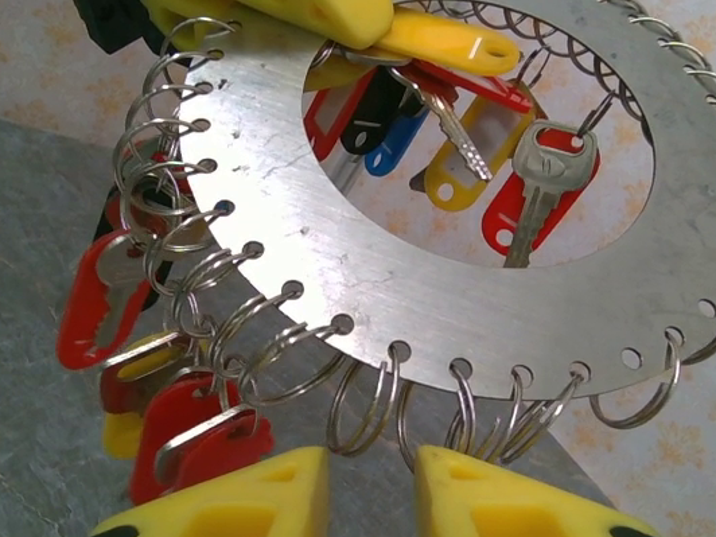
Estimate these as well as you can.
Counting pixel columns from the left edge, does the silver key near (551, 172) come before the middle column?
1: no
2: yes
1
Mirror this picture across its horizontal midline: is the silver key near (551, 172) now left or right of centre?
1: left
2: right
2
